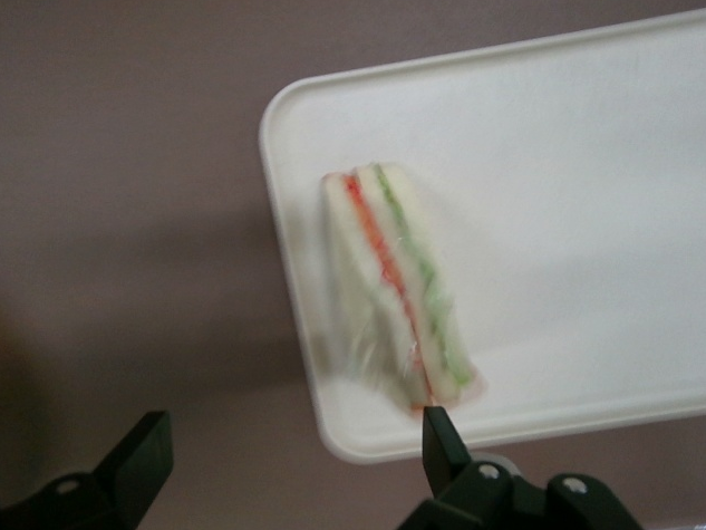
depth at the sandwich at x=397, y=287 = 27.5 centimetres.
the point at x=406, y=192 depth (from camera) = 28.0 centimetres.
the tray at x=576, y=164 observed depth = 27.7 centimetres.
